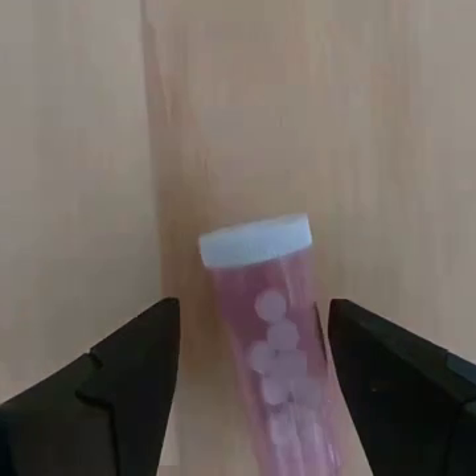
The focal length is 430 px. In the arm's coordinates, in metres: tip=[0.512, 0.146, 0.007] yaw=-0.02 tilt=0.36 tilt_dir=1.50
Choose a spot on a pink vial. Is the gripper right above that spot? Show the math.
Pink vial: at (270, 364)
Going straight down, the gripper lands at: (263, 313)
Gap right in the picture ≈ 0.002 m
Gap up in the picture ≈ -0.014 m
Picture right, in the arm's axes = (cos(yaw), sin(yaw)) = (cos(-0.02), sin(-0.02)) = (1.000, -0.020)
Picture up, in the arm's axes = (-sin(yaw), cos(yaw)) = (0.020, 1.000)
Move = gap right × picture right + gap up × picture up = 0.002 × (1.000, -0.020) + (-0.014) × (0.020, 1.000) = (0.002, -0.014) m
Goal = tip + move = (0.512, 0.146) + (0.002, -0.014) = (0.514, 0.132) m
Distance to move = √(0.002² + (-0.014)²) = 0.014 m
Lined up (within 0.02 m)? 0.014 < 0.02, so yes
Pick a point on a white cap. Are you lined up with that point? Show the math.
White cap: at (254, 241)
Going straight down, the gripper lands at: (263, 313)
Gap right in the picture ≈ -0.002 m
Gap up in the picture ≈ 0.018 m
Picture right, in the arm's axes = (cos(yaw), sin(yaw)) = (cos(-0.02), sin(-0.02)) = (1.000, -0.020)
Picture up, in the arm's axes = (-sin(yaw), cos(yaw)) = (0.020, 1.000)
Move = gap right × picture right + gap up × picture up = -0.002 × (1.000, -0.020) + 0.018 × (0.020, 1.000) = (-0.002, 0.018) m
Goal = tip + move = (0.512, 0.146) + (-0.002, 0.018) = (0.510, 0.164) m
Distance to move = √((-0.002)² + 0.018²) = 0.018 m
Lined up (within 0.02 m)? 0.018 < 0.02, so yes
